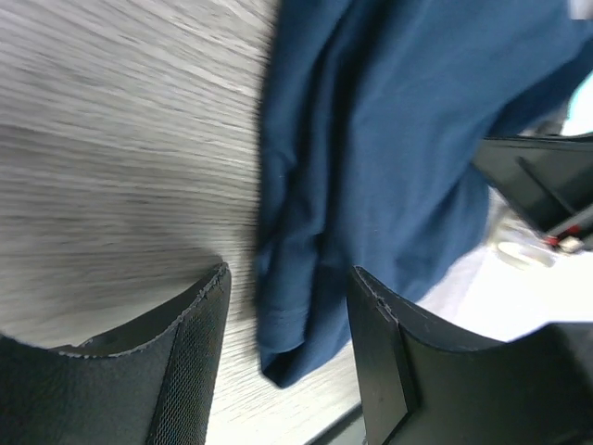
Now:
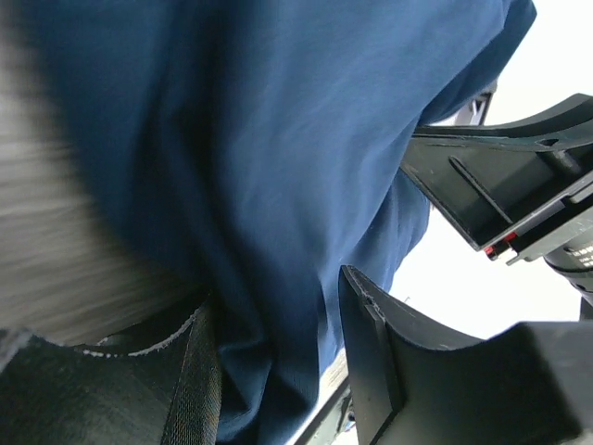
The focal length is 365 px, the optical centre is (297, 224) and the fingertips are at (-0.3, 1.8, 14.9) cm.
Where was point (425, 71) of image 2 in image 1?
[506, 77]
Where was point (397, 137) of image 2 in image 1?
[472, 127]
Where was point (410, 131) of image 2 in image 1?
[484, 125]
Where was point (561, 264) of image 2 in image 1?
out of view
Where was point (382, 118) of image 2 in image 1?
[464, 105]
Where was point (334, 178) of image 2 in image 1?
[420, 141]
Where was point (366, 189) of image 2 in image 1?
[444, 162]
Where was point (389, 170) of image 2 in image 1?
[463, 155]
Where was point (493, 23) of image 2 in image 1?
[565, 51]
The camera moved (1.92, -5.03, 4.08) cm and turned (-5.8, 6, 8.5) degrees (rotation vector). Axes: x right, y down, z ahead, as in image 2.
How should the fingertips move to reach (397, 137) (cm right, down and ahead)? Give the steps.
In image 1: (472, 127)
Lens distortion: small
Corrected for the turn = (472, 127) rotated by (5.8, -6, -8.5) degrees = (414, 69)
Shift in y = 69 - 137 = -68 px
Pixels from centre = 69 - 224 = -155 px
Depth = (focal length × move down - pixels from centre × move ahead) / shift = (365 × (-5.03) - (-155) × 4.08) / (-68) = (-1835.95 - (-632.4)) / (-68) = -1203.55 / (-68) = 17.7 cm
Right of the camera = (x - centre x) × depth / focal length = (397 - 297) × 17.7 / 365 = 4.8 cm
Down from the camera = (y - centre y) × depth / focal length = (137 - 224) × 17.7 / 365 = -4.2 cm
From the fingertips = (right, down, depth) - fingertips = (4.8, -4.2, 17.7) - (-0.3, 1.8, 14.9) = (5.1, -6.0, 2.8) cm
Is that point where the fingertips would close? no
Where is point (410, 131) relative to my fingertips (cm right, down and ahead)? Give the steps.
In image 1: (484, 125)
Lens distortion: small
Corrected for the turn = (484, 125) rotated by (5.8, -6, -8.5) degrees = (425, 66)
Shift in y = 66 - 131 = -65 px
Pixels from centre = 66 - 224 = -158 px
Depth = (focal length × move down - pixels from centre × move ahead) / shift = (365 × (-5.03) - (-158) × 4.08) / (-65) = (-1835.95 - (-644.64)) / (-65) = -1191.31 / (-65) = 18.3 cm
Right of the camera = (x - centre x) × depth / focal length = (410 - 297) × 18.3 / 365 = 5.7 cm
Down from the camera = (y - centre y) × depth / focal length = (131 - 224) × 18.3 / 365 = -4.7 cm
From the fingertips = (right, down, depth) - fingertips = (5.7, -4.7, 18.3) - (-0.3, 1.8, 14.9) = (6.0, -6.5, 3.4) cm
Is that point where the fingertips would close? no
